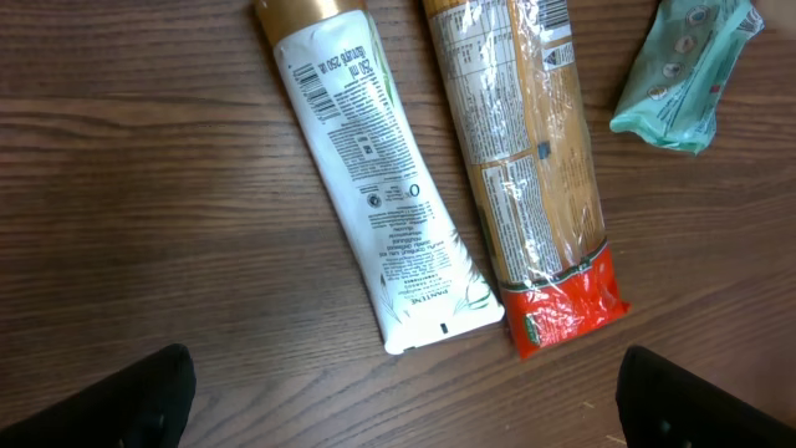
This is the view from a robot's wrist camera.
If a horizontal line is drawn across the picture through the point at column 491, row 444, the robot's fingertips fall above it.
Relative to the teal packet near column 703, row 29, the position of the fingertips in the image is lower.
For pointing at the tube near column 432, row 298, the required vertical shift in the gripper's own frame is down.
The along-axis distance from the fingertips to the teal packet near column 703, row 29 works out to 21.8 cm.
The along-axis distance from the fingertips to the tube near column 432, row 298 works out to 11.4 cm.
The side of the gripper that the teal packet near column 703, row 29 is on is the right.
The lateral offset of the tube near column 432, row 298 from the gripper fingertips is 1.8 cm to the right.
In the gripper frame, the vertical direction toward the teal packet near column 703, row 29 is up.
